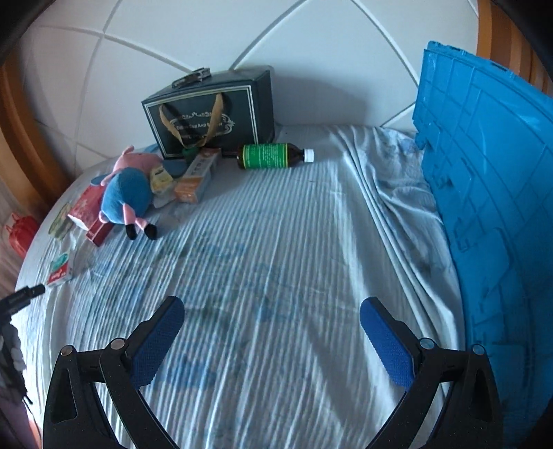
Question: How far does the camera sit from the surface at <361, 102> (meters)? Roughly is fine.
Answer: 0.46

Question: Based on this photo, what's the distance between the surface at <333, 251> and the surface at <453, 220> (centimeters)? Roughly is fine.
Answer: 20

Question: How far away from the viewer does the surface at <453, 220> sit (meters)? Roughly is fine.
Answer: 0.24

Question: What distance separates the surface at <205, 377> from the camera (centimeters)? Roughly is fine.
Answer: 20

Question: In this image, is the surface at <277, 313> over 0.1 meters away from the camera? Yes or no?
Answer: Yes.

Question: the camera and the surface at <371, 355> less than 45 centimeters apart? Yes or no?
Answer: Yes.

